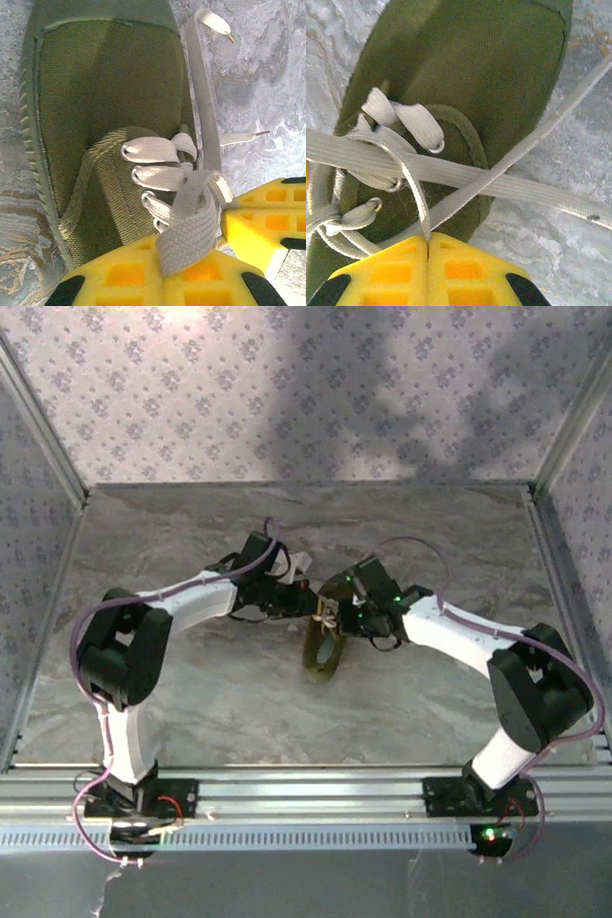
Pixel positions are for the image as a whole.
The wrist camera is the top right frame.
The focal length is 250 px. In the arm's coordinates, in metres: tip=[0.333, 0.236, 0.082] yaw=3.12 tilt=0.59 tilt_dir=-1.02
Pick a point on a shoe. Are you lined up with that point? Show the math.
Shoe: pixel (488, 70)
Going straight down, the gripper lands at: (445, 231)
Error right in the image ≈ 0.021 m
Error up in the image ≈ 0.072 m
Image right, in the arm's axes = (cos(yaw), sin(yaw)) = (cos(3.12), sin(3.12)) = (-1.000, 0.022)
Image up, in the arm's axes = (-sin(yaw), cos(yaw)) = (-0.022, -1.000)
Move = error right * image right + error up * image up = 0.021 * (-1.000, 0.022) + 0.072 * (-0.022, -1.000) = (-0.023, -0.072) m
Goal = tip + move = (0.333, 0.236) + (-0.023, -0.072) = (0.310, 0.164) m
Length of the move = sqrt((-0.023)^2 + (-0.072)^2) = 0.076 m
Lined up (within 0.02 m)? 0.076 >= 0.02, so no
